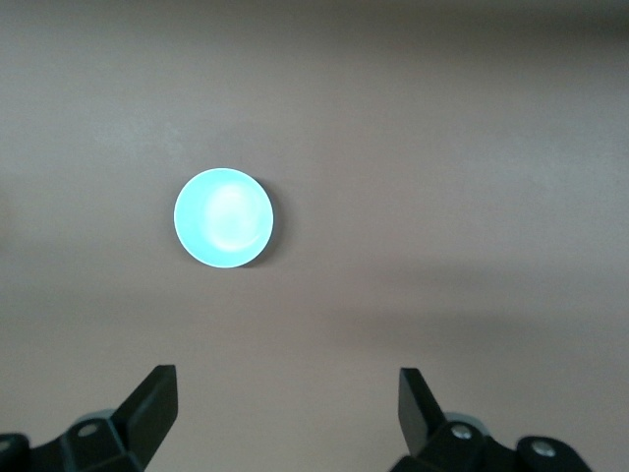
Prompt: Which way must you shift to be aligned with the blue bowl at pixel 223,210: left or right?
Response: left

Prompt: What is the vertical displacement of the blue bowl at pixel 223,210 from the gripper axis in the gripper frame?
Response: up: 6 centimeters

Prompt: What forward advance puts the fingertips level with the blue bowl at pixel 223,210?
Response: approximately 34 centimeters

